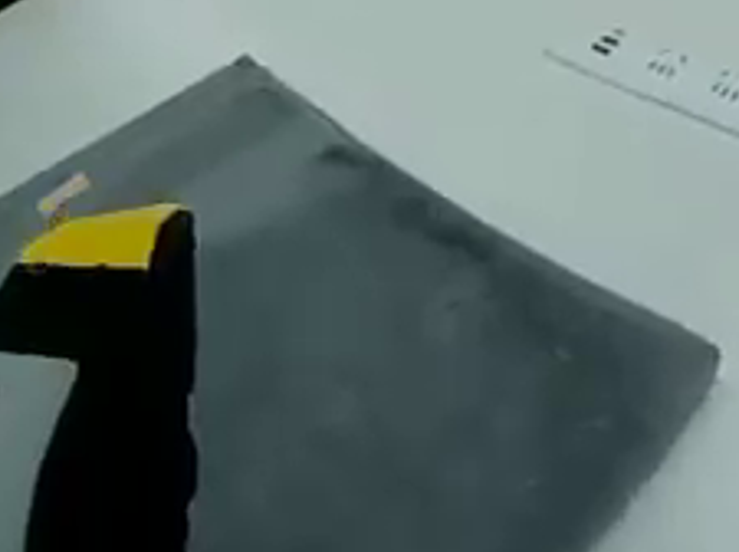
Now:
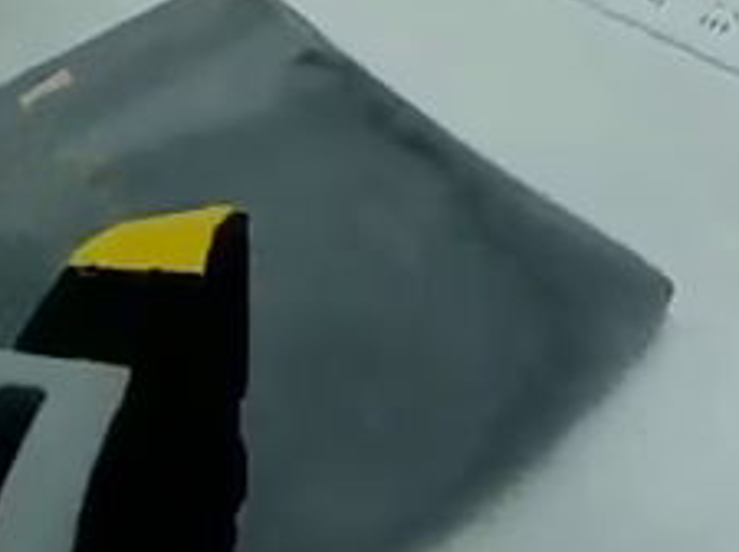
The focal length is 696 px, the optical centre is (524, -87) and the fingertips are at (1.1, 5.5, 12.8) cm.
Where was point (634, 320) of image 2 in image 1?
[684, 390]
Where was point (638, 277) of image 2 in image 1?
[685, 348]
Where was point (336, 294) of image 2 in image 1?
[394, 392]
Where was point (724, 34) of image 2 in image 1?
[735, 102]
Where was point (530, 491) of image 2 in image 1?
out of view
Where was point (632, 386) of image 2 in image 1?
[684, 455]
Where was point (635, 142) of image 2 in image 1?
[664, 218]
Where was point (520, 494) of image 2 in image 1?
out of view
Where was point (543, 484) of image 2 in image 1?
out of view
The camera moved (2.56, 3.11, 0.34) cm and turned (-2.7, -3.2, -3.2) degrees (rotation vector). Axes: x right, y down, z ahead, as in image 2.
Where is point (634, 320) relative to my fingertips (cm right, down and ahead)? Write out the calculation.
Match in image 1: (684, 390)
Lens distortion: too large to triangulate
Estimated depth ~ 23.1 cm
Right of the camera ~ 4.2 cm
Down from the camera ~ 15.6 cm
From the fingertips = (right, down, depth) - fingertips = (4.2, 15.6, 23.1) - (1.1, 5.5, 12.8) = (3.1, 10.1, 10.3) cm
Is that point where the fingertips would close? no
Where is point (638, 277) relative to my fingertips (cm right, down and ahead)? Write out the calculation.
Match in image 1: (685, 348)
Lens distortion: too large to triangulate
Estimated depth ~ 24.8 cm
Right of the camera ~ 4.6 cm
Down from the camera ~ 14.6 cm
From the fingertips = (right, down, depth) - fingertips = (4.6, 14.6, 24.8) - (1.1, 5.5, 12.8) = (3.5, 9.1, 12.0) cm
Is that point where the fingertips would close? no
